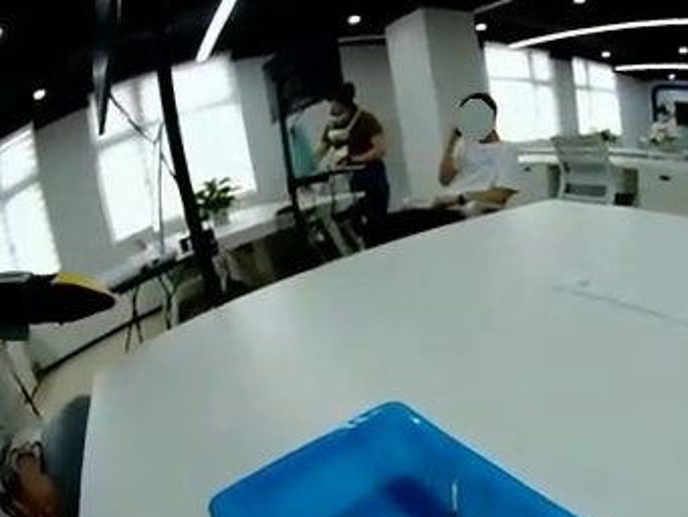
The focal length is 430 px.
In camera coordinates, the spot at (440, 269) has a depth of 63.2 cm.
In camera coordinates, the spot at (279, 247) has a depth of 286.3 cm.
In camera coordinates, the spot at (222, 97) has a depth of 425.3 cm.
In camera coordinates, the spot at (368, 271) has a depth of 71.2 cm.
In camera coordinates, the spot at (335, 336) has a depth of 47.9 cm.
In camera coordinates, the spot at (551, 324) has a depth of 38.5 cm.
In this image, the depth of the spot at (408, 257) is roughly 74.7 cm.
The estimated distance from the spot at (408, 257) to the spot at (335, 336) is 30.7 cm.
